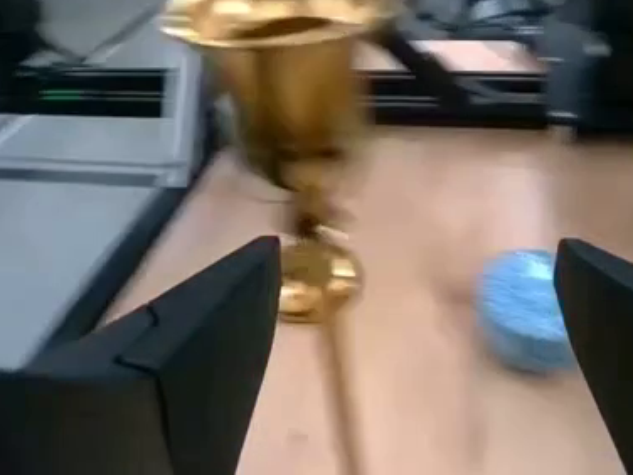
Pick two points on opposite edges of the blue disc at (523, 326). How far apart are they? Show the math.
Real span ~ 6.4 cm
Edge pixels: (509, 251), (532, 370)
Span in pixels = sqrt((532 - 509)**2 + (370 - 251)**2) = 121 px
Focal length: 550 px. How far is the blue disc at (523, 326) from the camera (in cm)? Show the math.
Depth = focal length * real span / span in pixels = 550 * 6.4 / 121 = 29.1 cm
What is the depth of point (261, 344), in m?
0.094
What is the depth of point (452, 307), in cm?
33.3
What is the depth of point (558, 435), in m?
0.265
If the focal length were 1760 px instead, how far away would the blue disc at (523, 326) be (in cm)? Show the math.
Depth = focal length * real span / span in pixels = 1760 * 6.4 / 121 = 93.1 cm
